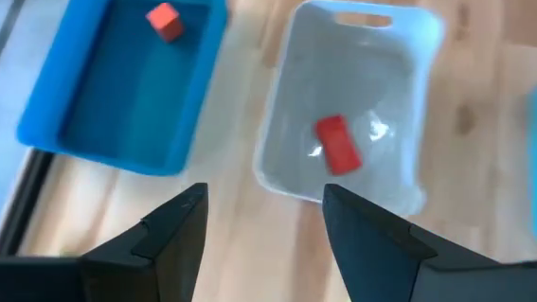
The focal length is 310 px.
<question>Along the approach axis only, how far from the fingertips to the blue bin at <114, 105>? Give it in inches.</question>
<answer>11.6 in</answer>
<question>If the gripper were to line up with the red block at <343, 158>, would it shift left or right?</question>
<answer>right</answer>
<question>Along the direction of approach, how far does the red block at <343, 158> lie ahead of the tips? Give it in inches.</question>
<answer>7.9 in</answer>
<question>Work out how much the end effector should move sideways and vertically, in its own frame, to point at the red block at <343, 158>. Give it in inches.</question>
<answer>3.7 in right, 2.6 in down</answer>
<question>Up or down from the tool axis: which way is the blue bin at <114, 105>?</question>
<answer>down</answer>
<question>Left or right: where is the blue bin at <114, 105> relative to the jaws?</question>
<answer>left</answer>
